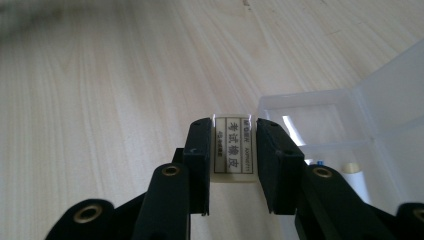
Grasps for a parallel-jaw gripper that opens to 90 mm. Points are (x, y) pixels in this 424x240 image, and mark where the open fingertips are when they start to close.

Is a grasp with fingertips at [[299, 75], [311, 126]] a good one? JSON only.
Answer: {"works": true}

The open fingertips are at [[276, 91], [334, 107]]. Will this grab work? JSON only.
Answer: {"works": false, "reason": "slips"}

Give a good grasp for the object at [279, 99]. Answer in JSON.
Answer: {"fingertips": [[300, 85], [312, 115]]}

